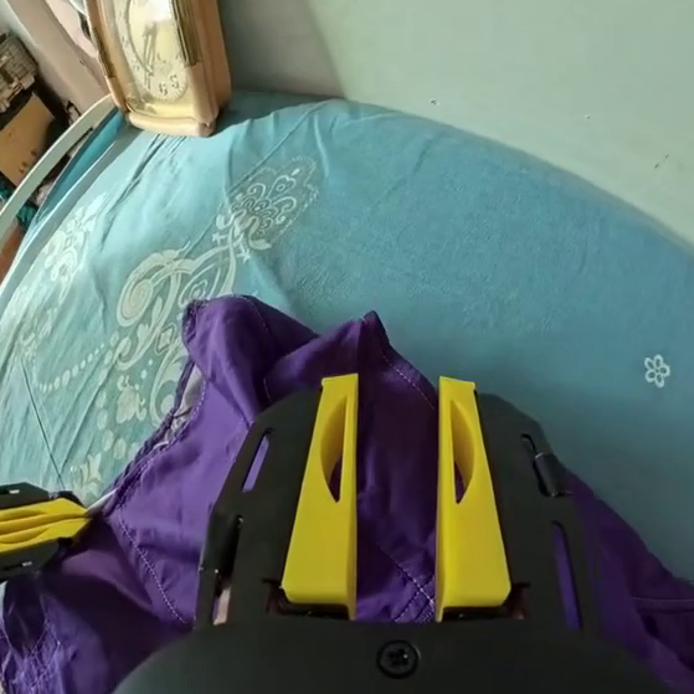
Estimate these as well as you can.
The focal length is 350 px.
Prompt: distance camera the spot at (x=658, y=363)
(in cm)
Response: 21.0 cm

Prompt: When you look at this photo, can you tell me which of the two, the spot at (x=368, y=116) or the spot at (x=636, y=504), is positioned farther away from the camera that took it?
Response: The spot at (x=368, y=116)

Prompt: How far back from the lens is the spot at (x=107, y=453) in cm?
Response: 34.1 cm

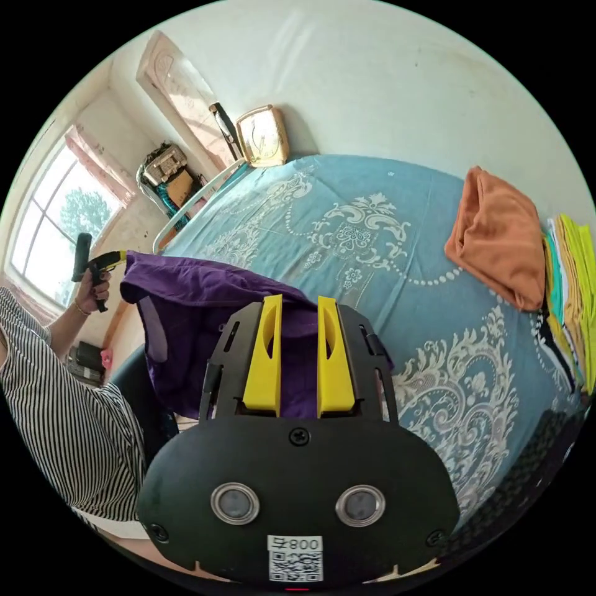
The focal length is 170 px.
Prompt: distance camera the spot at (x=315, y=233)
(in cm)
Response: 46.0 cm

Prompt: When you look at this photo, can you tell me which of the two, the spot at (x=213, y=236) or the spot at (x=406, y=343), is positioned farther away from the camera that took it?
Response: The spot at (x=213, y=236)

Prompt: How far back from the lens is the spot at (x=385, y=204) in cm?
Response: 41.2 cm

